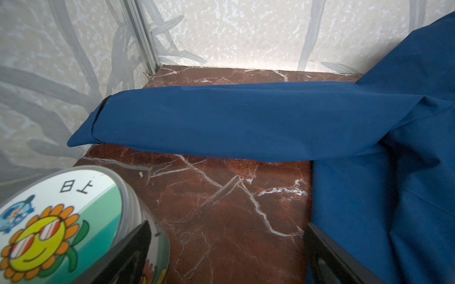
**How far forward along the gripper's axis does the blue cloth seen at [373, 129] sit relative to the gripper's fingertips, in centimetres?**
It's 10.5 cm.

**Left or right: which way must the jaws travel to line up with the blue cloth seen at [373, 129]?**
The blue cloth seen at [373, 129]? right.

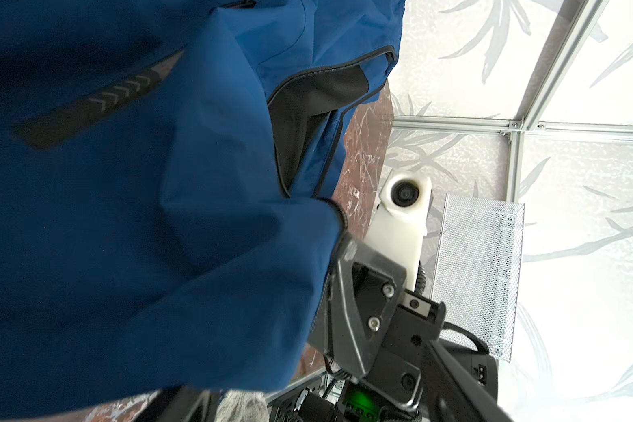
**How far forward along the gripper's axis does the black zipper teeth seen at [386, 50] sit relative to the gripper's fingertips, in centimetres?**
It's 39.3 cm.

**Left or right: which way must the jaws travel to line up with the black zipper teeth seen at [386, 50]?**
The black zipper teeth seen at [386, 50]? right.

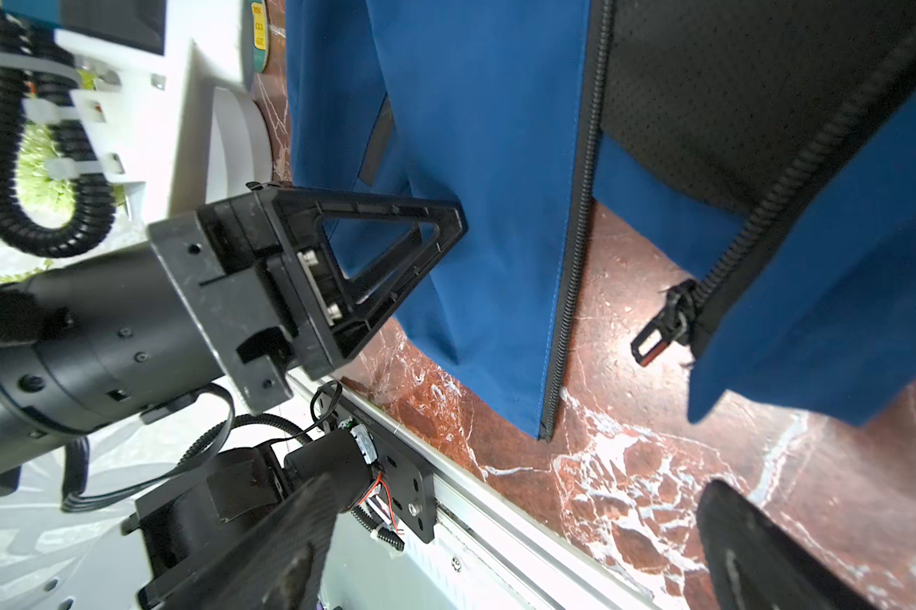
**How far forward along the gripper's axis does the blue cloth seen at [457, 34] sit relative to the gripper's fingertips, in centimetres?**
It's 11.2 cm.

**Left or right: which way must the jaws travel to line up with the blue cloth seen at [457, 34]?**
The blue cloth seen at [457, 34]? left.

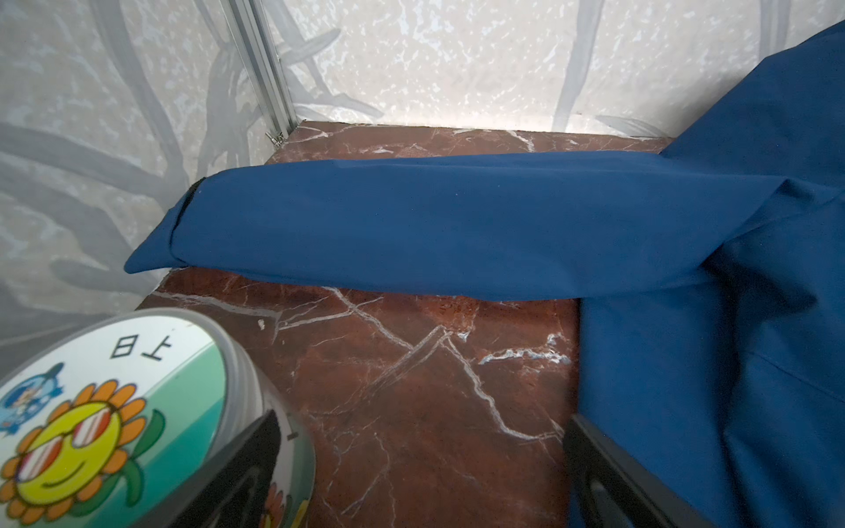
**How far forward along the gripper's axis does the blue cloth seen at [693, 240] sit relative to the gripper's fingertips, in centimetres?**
It's 10.5 cm.

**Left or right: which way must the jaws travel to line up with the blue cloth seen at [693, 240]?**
The blue cloth seen at [693, 240]? right.

